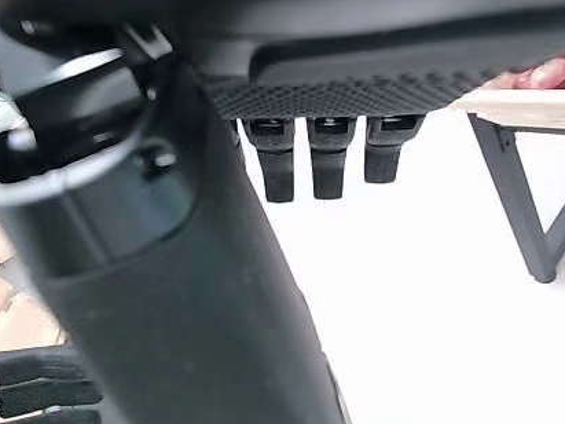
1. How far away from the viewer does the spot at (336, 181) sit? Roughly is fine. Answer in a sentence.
In this image, the depth of the spot at (336, 181) is roughly 16 cm.
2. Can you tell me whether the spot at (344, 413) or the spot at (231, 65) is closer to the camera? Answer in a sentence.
Comparing the spot at (344, 413) with the spot at (231, 65), the nearer to the camera is the spot at (231, 65).
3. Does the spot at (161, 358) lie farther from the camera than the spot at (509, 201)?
no
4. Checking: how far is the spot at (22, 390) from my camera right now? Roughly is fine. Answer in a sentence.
From where the picture was taken, the spot at (22, 390) is about 19 cm away.
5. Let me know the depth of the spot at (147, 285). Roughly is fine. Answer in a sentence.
The estimated depth of the spot at (147, 285) from the camera is 6 cm.
